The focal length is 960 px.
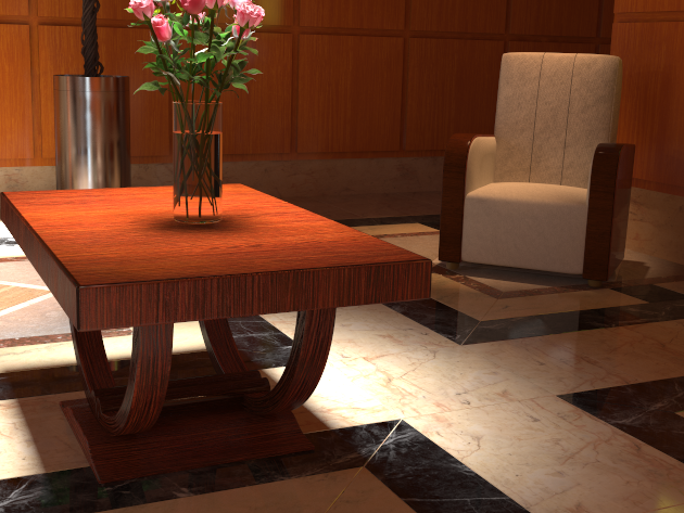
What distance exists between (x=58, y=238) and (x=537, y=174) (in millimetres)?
2815

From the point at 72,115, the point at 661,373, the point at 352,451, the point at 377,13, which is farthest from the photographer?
the point at 377,13

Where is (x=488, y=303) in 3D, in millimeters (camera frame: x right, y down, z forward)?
(569, 182, 3765)

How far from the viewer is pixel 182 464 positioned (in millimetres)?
2208

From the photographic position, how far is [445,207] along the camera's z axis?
4.23m

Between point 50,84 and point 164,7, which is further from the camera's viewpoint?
point 50,84

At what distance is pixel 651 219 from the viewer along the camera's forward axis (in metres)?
4.74

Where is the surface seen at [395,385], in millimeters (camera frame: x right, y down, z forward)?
(156, 376, 2807)

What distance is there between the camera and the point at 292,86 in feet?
20.1

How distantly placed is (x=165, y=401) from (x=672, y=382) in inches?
60.3

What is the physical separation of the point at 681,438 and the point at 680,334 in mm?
1006

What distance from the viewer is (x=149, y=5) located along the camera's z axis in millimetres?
2073

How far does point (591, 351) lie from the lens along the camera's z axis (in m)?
3.19

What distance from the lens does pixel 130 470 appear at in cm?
217

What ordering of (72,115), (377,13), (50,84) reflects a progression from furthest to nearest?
(377,13) → (50,84) → (72,115)

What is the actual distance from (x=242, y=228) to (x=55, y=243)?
44 centimetres

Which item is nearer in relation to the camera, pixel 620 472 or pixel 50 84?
pixel 620 472

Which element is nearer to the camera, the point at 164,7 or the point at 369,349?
the point at 164,7

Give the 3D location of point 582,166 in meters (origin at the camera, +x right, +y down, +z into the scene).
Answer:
(1.09, -0.41, 4.36)

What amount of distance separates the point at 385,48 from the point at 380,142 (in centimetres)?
62

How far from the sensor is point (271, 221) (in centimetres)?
236

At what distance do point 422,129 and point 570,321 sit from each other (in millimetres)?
3243

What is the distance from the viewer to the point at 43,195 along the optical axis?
2654mm
